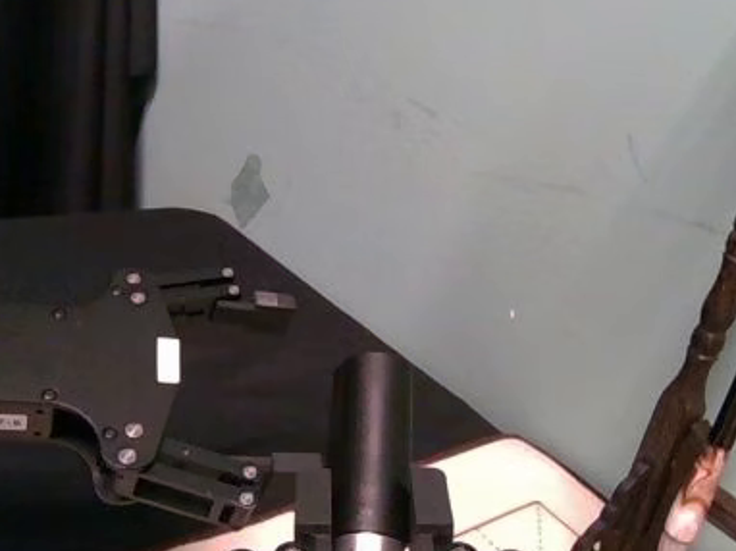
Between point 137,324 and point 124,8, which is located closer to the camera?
point 137,324

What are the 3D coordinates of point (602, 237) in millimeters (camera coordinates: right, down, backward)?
(136, -22, -446)

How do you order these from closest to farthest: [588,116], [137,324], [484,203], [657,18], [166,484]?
[166,484], [137,324], [657,18], [588,116], [484,203]

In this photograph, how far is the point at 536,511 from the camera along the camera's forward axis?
1.434 feet

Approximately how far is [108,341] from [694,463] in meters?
0.222

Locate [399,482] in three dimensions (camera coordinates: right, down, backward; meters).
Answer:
(0.007, 0.044, -0.164)

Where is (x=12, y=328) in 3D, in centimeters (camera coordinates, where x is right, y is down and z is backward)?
(-12.5, 1.9, -26.1)

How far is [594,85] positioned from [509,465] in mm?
232

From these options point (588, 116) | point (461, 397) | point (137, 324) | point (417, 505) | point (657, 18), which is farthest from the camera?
point (461, 397)

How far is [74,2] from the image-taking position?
0.811 metres

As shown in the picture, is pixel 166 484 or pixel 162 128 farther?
pixel 162 128

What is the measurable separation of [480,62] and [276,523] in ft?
1.022

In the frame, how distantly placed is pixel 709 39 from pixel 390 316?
0.306 m

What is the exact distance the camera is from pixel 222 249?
0.712 metres

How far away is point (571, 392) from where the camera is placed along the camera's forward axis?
0.476m

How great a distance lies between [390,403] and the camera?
17.1 cm

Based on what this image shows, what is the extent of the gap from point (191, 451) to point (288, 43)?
1.577 ft

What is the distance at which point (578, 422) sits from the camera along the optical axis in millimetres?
473

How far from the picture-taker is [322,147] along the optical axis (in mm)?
640

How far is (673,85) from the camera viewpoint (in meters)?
0.401

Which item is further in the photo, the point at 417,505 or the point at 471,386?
the point at 471,386

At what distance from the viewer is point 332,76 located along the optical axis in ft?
2.027
